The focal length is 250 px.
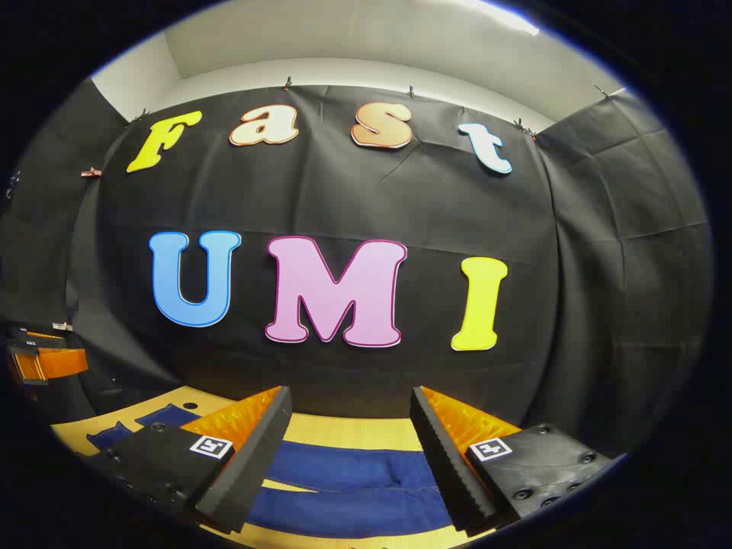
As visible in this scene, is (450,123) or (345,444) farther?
(450,123)

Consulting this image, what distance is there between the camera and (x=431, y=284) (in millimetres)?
636

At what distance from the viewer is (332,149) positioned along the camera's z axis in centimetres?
63.2

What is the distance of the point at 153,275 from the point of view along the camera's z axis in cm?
55.2

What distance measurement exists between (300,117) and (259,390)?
1.005m

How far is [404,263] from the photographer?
0.629 meters

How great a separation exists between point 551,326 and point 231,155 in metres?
1.297

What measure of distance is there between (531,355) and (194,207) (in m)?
1.265

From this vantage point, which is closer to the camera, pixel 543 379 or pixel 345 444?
pixel 345 444

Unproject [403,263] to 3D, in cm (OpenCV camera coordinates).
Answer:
(9.9, -3.3, 62.8)

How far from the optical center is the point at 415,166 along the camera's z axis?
0.655 m

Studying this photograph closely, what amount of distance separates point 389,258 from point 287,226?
0.929 feet

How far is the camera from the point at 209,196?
600 millimetres

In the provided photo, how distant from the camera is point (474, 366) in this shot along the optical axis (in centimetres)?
65.2

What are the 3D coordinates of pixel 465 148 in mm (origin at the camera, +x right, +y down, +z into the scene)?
(347, -487, 679)

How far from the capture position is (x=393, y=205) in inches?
25.02

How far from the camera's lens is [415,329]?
2.065 ft

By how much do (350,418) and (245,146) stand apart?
1042 mm

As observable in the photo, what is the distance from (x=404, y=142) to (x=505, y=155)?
1.343 feet

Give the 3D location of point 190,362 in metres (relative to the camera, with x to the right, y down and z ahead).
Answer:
(-0.561, 0.321, 0.584)
